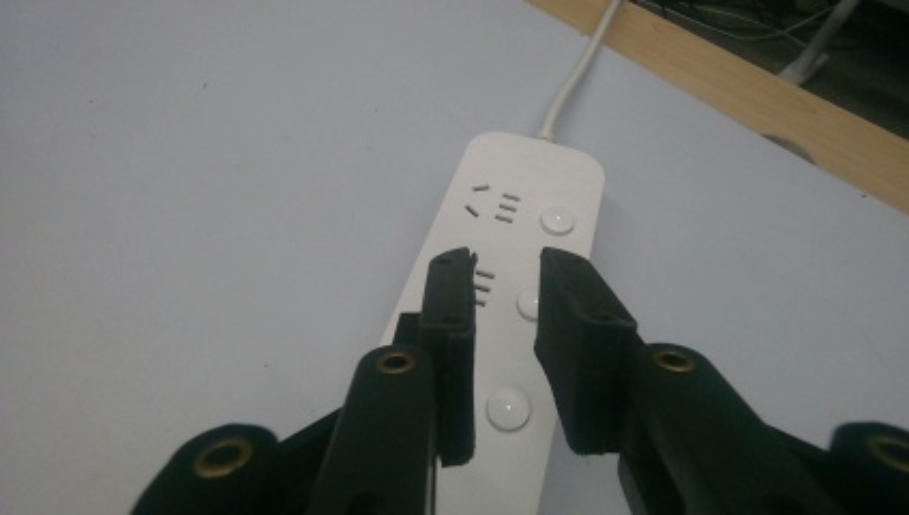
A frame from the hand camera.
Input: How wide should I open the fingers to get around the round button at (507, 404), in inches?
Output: 0.5 inches.
